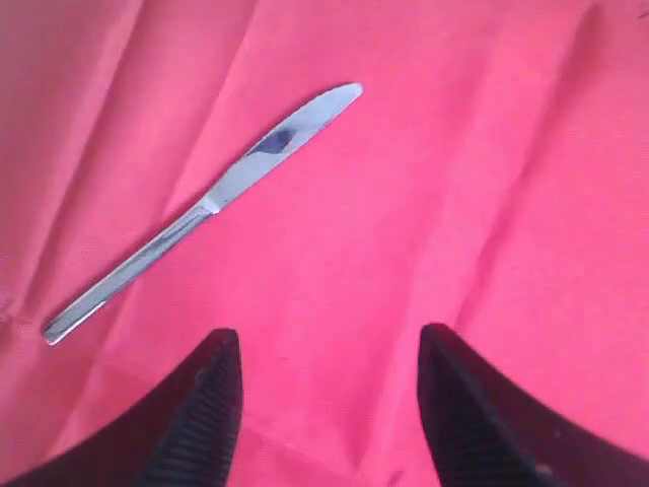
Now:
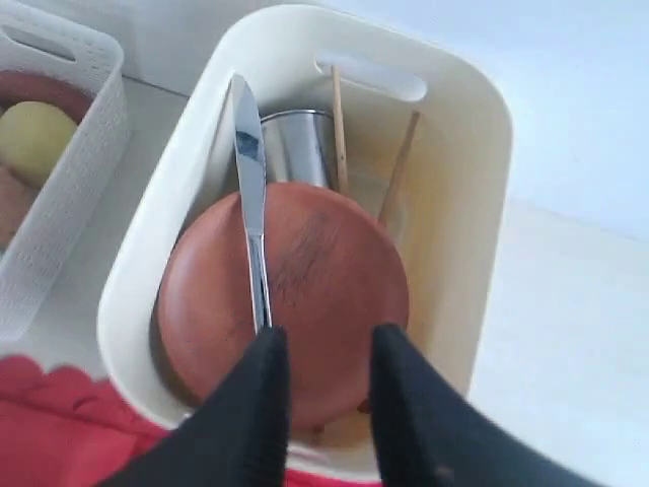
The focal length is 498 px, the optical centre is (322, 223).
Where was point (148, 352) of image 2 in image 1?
out of view
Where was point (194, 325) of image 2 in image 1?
out of view
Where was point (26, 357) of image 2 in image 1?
out of view
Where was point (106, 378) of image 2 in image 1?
out of view
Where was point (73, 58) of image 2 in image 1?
out of view
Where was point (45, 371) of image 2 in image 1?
out of view
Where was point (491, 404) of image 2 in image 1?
out of view
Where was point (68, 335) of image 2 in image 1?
out of view
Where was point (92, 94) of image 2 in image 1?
out of view
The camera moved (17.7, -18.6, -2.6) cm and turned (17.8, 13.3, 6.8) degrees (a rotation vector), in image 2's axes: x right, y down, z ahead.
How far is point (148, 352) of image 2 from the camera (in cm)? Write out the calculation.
In image 1: out of view, so can't triangulate
Depth ~ 27.1 cm
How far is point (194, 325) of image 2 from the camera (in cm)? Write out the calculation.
In image 1: out of view, so can't triangulate
Depth ~ 29.3 cm
